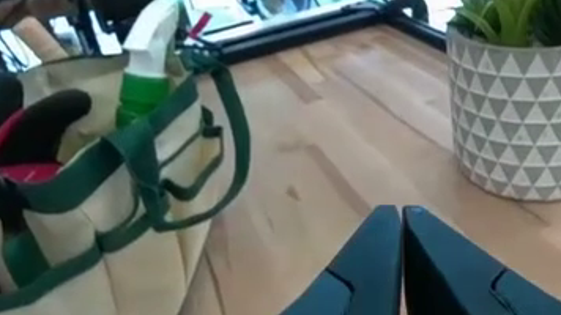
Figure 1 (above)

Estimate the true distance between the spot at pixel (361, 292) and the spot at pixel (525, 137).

32.0 cm

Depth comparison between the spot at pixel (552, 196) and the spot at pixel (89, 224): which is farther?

the spot at pixel (552, 196)

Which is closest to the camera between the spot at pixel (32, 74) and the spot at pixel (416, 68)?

the spot at pixel (32, 74)

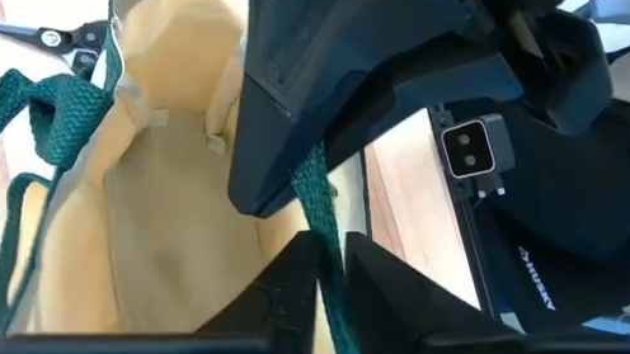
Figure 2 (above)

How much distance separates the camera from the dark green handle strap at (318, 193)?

10.6 cm

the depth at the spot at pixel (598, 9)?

65.1 cm

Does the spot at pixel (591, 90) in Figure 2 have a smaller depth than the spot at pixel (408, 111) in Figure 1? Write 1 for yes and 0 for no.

1

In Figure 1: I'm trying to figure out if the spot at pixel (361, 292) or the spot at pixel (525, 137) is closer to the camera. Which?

the spot at pixel (361, 292)

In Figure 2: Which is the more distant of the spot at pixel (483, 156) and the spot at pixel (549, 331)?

the spot at pixel (549, 331)

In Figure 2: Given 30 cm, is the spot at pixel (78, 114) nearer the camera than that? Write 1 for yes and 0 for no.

1

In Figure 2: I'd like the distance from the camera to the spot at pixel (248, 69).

10.6 cm

